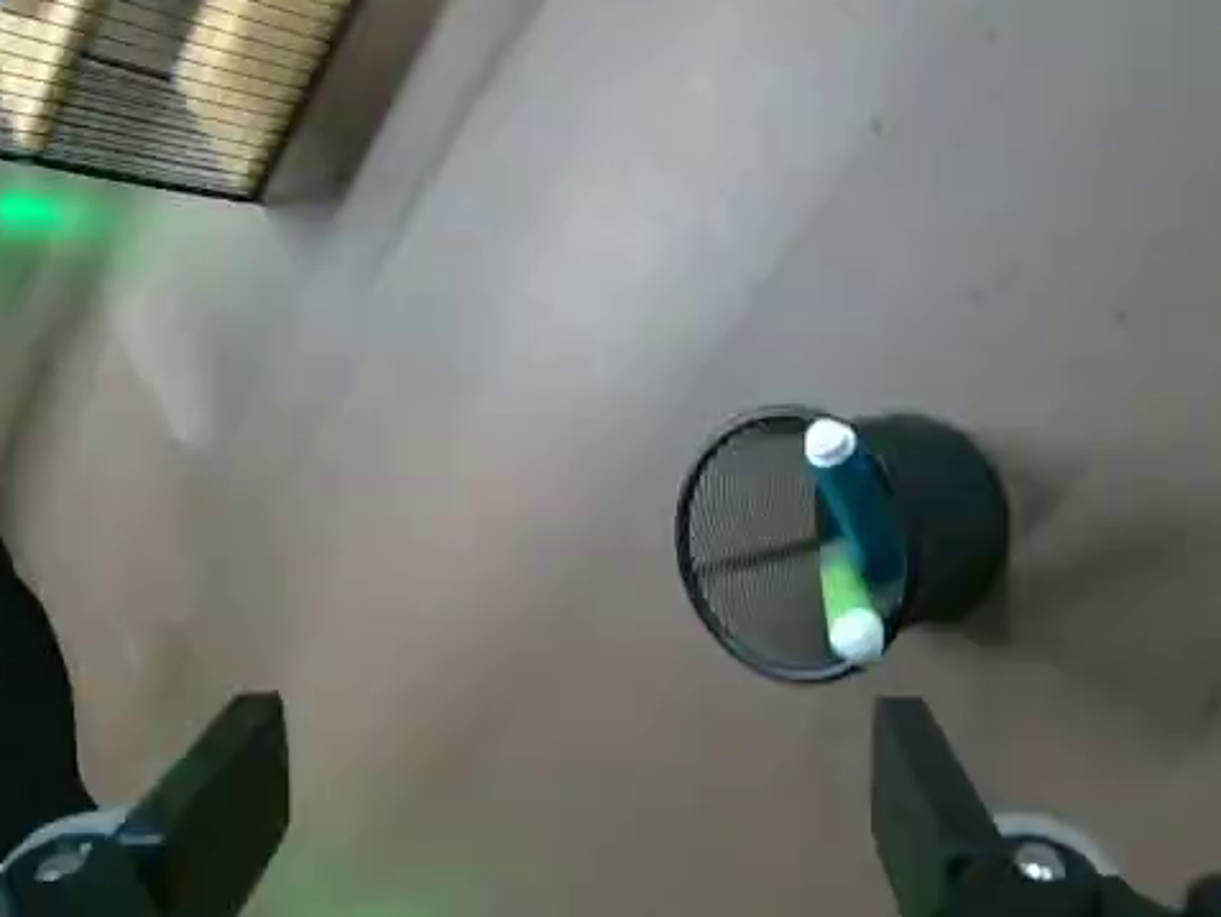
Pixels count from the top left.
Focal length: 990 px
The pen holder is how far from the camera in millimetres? roughly 334 mm
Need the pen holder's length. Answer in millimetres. roughly 125 mm
